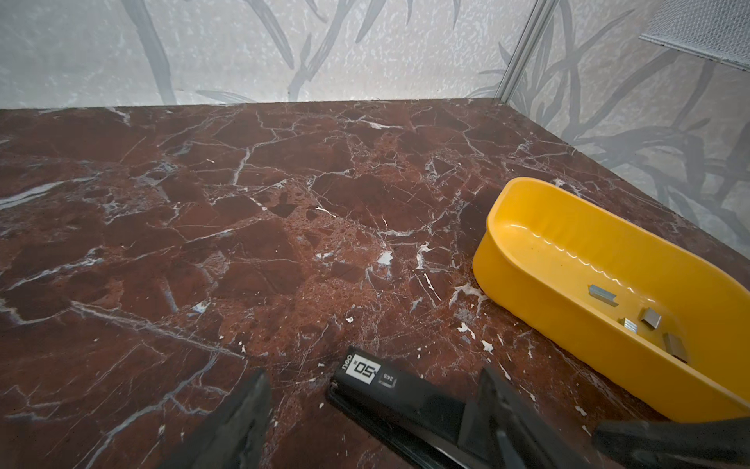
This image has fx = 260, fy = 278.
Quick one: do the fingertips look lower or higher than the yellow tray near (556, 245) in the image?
lower
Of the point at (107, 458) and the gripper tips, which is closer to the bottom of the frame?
the point at (107, 458)
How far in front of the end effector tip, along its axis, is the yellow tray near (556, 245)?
0.229 m
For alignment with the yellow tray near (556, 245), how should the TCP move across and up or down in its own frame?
right: 0.236 m and down: 0.076 m
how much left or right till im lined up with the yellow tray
right: 0.236 m
